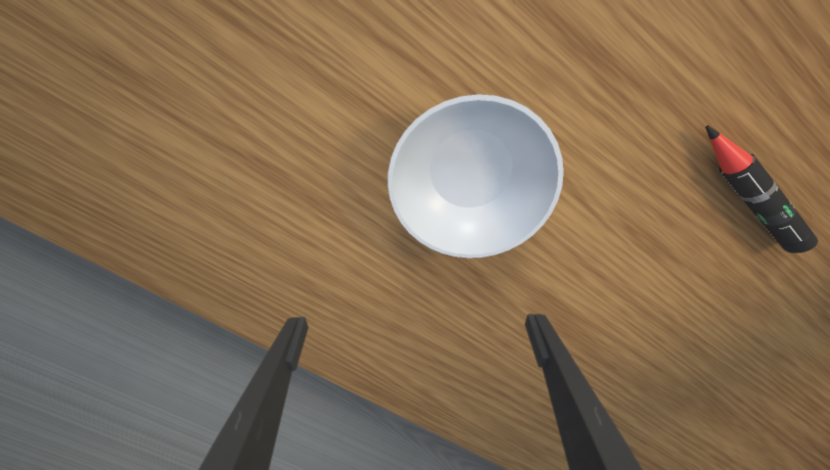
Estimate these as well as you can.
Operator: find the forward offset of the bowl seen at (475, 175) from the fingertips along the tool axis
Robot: 0.142 m
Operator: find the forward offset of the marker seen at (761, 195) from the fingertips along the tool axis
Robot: 0.110 m
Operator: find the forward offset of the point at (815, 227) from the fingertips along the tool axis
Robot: 0.119 m
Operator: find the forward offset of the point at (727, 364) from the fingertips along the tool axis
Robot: 0.100 m
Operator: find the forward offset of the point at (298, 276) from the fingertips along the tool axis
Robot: 0.148 m
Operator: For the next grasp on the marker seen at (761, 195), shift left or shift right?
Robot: Right
